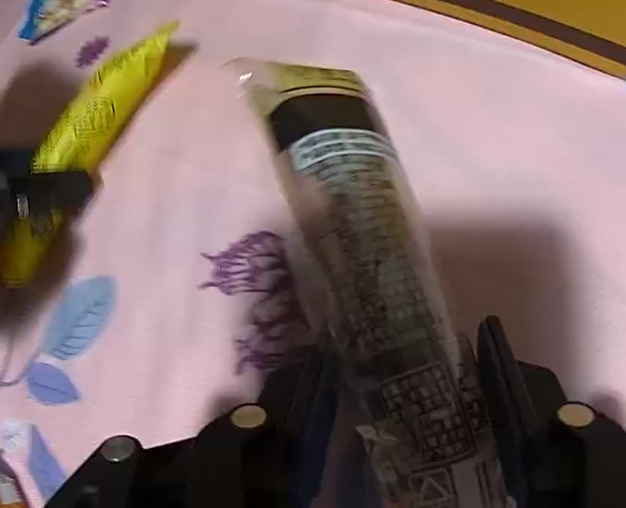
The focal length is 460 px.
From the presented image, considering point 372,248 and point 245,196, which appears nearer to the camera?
point 372,248

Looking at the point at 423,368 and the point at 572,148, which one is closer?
the point at 423,368

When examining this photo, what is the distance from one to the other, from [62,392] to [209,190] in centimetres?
10.4

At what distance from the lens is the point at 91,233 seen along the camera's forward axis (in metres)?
0.184

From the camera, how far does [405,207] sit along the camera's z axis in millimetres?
114

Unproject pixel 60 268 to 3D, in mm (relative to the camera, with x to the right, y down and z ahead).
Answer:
(-114, 9, 183)

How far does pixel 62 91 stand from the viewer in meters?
0.226

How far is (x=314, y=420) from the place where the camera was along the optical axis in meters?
0.084

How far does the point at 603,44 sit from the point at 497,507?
0.549 ft

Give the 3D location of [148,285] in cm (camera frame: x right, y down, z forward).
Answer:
(-6.3, 1.3, 16.8)

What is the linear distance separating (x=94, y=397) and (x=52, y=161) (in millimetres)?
98

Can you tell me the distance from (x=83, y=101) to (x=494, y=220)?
0.177 meters

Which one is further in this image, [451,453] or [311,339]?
[311,339]

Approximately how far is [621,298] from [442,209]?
0.068 meters

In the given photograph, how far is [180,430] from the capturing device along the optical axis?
0.481 ft

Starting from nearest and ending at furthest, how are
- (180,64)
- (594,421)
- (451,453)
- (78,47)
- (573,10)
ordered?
(594,421) < (451,453) < (573,10) < (180,64) < (78,47)

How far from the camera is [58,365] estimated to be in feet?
0.549

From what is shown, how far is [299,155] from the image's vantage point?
0.120 metres

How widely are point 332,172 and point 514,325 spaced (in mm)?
73

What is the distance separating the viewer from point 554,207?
13.8 cm

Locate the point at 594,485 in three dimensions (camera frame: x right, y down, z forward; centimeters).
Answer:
(4.0, 3.7, 5.3)

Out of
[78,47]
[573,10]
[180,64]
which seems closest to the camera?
[573,10]

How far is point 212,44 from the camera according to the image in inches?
8.05
